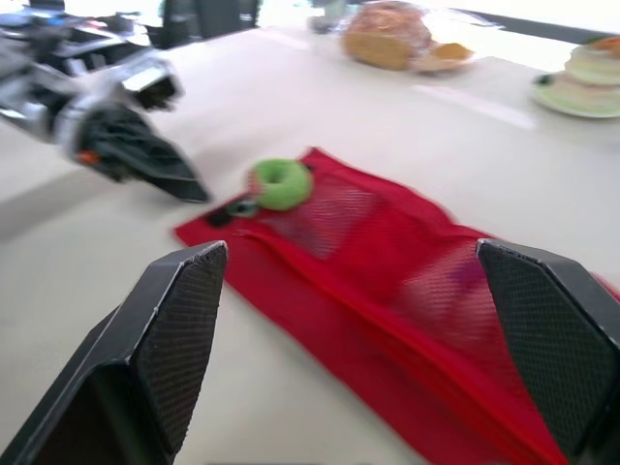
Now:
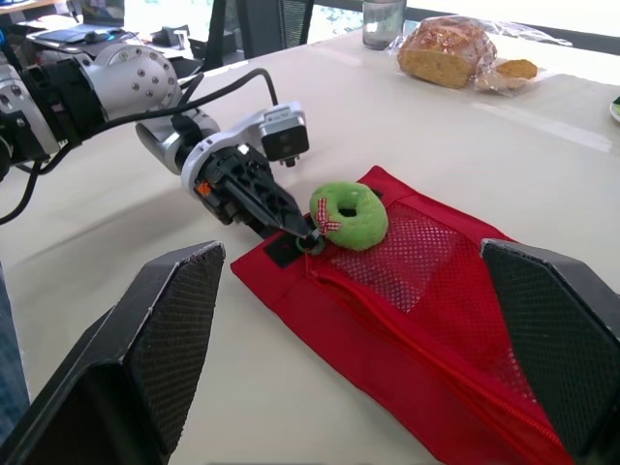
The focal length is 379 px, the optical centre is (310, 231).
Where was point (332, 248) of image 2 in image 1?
[262, 212]
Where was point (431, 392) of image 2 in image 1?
[338, 326]
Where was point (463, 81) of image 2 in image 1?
[401, 63]
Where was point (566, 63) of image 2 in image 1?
[495, 46]
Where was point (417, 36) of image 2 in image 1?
[358, 19]
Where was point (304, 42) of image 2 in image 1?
[254, 25]
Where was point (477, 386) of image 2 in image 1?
[376, 317]
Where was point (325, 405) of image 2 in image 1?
[244, 341]
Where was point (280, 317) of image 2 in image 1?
hidden
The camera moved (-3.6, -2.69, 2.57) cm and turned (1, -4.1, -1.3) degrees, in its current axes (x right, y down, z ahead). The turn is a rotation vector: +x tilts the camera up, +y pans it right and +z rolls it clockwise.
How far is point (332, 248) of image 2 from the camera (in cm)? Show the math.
Match in image 1: (262, 212)
Lens distortion: small
With the camera's turn undone = (262, 212) rotated by (-1, 4.1, 1.3) degrees = (290, 218)
Parallax in x = 290 - 332 = -42 px
Pixels from centre = 290 - 310 = -20 px
Depth = (focal length * move right - pixels from centre * move ahead) / parallax = (379 * (-3.6) - (-20) * 2.57) / (-42) = (-1364.4 - (-51.4)) / (-42) = -1313 / (-42) = 31.3 cm
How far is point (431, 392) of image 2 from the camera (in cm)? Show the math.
Match in image 1: (338, 326)
Lens distortion: small
With the camera's turn undone = (338, 326) rotated by (-1, 4.1, 1.3) degrees = (363, 335)
Parallax in x = 363 - 431 = -68 px
Pixels from centre = 363 - 310 = 53 px
Depth = (focal length * move right - pixels from centre * move ahead) / parallax = (379 * (-3.6) - 53 * 2.57) / (-68) = (-1364.4 - 136.21) / (-68) = -1500.61 / (-68) = 22.1 cm
